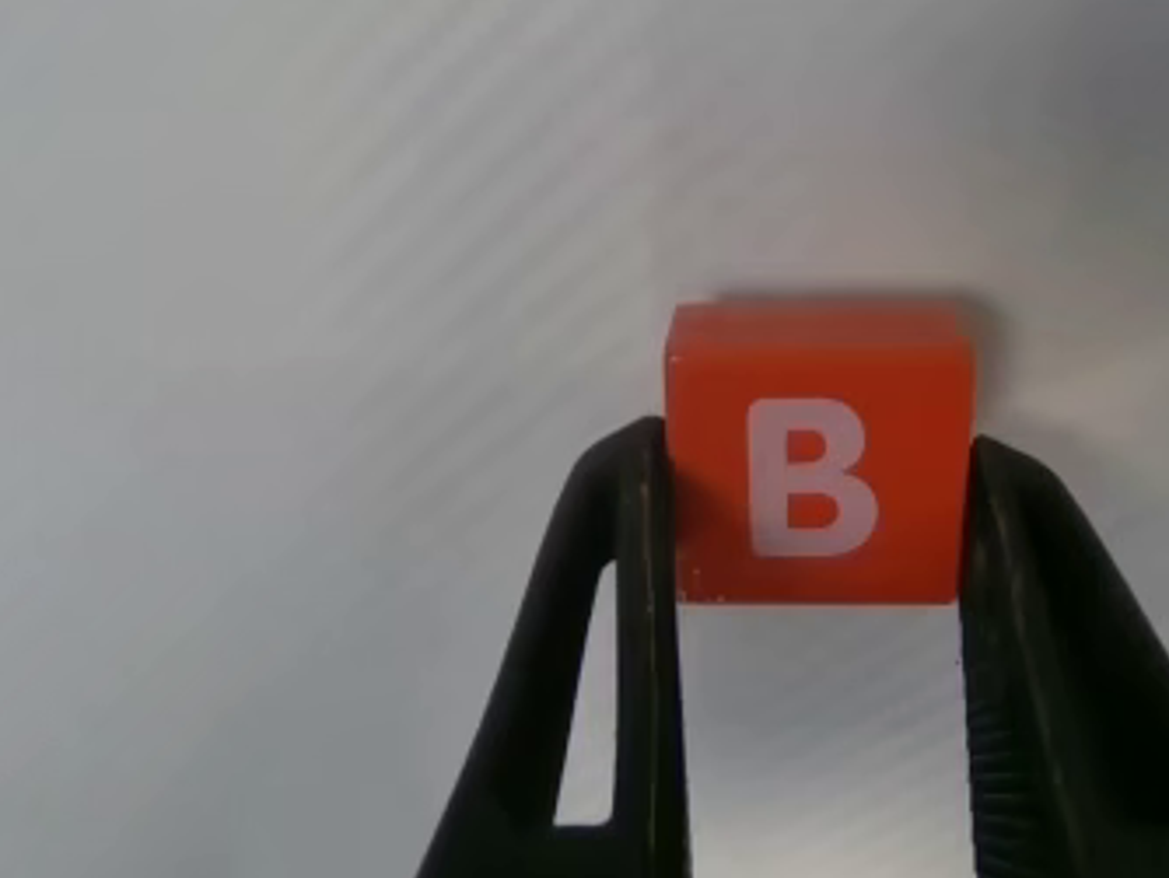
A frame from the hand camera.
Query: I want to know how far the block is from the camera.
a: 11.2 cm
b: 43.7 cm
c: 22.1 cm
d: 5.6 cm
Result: a
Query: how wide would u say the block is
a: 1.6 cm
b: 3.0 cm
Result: b
